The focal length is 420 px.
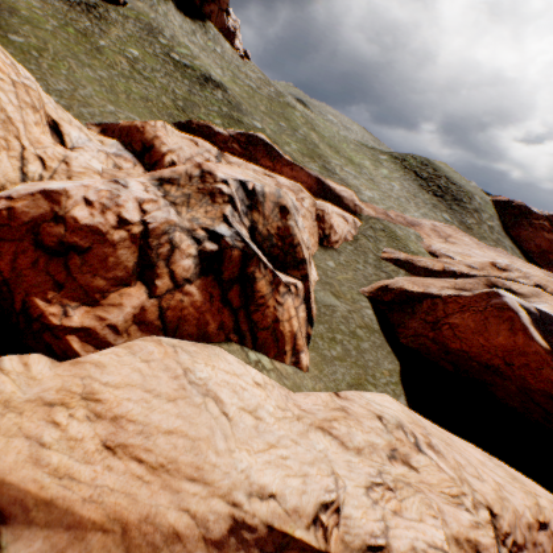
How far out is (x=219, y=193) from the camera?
695 inches

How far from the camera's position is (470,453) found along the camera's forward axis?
58.2 ft

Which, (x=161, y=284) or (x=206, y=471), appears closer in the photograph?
(x=206, y=471)

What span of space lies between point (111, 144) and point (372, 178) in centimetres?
3677

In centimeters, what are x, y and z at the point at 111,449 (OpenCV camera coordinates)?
(-405, 423, 975)

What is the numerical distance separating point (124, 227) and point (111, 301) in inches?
107

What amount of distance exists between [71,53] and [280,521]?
3900 cm

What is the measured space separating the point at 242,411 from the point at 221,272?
221 inches

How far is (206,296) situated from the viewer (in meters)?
15.5

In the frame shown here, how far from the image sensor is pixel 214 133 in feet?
120

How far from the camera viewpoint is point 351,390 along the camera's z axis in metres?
20.4

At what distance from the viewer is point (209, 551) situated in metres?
9.04

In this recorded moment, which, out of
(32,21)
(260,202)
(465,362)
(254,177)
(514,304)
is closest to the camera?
(260,202)

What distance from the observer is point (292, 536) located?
970 cm

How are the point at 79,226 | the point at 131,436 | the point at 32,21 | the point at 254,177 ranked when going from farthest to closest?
the point at 32,21, the point at 254,177, the point at 79,226, the point at 131,436

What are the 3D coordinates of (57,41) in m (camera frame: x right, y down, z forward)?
(-18.61, -19.81, 35.00)

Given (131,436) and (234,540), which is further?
(131,436)

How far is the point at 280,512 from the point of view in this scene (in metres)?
10.1

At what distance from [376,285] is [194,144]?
15352 millimetres

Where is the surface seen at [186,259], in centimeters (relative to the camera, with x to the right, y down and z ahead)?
(-331, -61, 1513)

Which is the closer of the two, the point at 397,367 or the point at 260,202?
the point at 260,202

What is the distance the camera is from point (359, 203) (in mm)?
40347

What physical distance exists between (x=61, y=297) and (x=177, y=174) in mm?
7578
